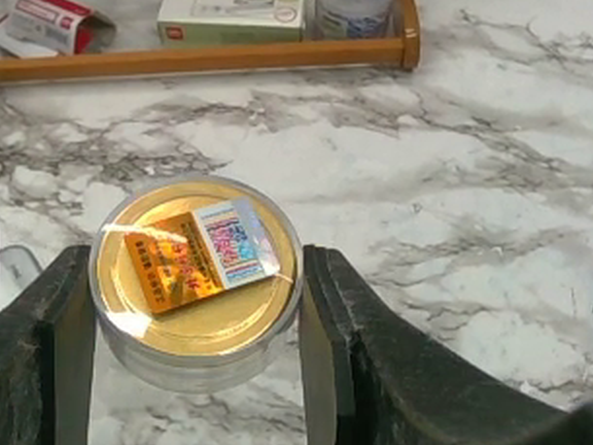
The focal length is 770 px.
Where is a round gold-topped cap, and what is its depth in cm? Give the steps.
Position in the image: (226, 321)
Edges: (92, 268), (298, 268)
Span in the image = 298 − 92 = 206 px
Physical span ≈ 3.7 cm
Distance = focal length × physical span / span in the image = 770 × 3.7 / 206 = 13.8 cm
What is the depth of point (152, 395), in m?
0.434
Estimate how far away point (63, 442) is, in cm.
11.4
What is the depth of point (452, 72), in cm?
57.8
